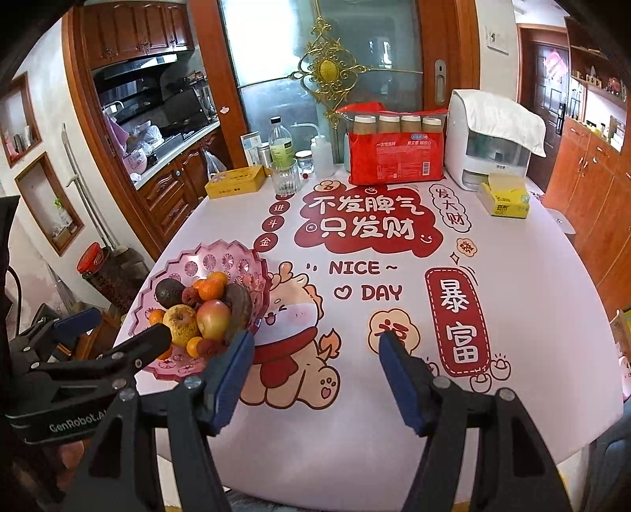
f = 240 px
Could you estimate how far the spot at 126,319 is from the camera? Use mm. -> 431 millimetres
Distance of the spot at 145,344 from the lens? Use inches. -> 4.2 inches
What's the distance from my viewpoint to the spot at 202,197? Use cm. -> 168.0 centimetres
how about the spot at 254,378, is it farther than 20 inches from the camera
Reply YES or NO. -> NO
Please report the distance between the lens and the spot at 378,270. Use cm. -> 43.7 centimetres
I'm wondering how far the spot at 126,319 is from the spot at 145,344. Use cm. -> 48.4 centimetres
